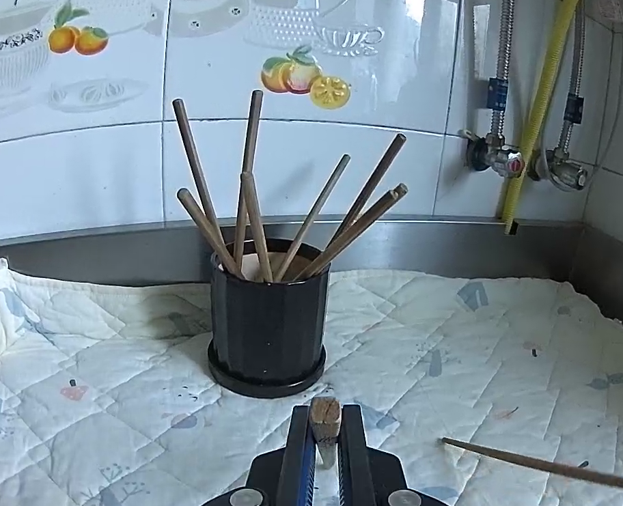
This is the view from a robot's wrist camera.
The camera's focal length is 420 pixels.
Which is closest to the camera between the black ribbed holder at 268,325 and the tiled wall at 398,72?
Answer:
Going with the black ribbed holder.
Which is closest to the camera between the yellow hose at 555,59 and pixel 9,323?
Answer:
Going with pixel 9,323.
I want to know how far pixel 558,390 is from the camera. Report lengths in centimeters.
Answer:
Its depth is about 37.4 centimeters.
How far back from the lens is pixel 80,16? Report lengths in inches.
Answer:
Depth: 13.0 inches.
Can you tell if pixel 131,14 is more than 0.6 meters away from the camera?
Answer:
No
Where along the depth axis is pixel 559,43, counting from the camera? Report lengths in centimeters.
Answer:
42.0 centimeters, roughly.
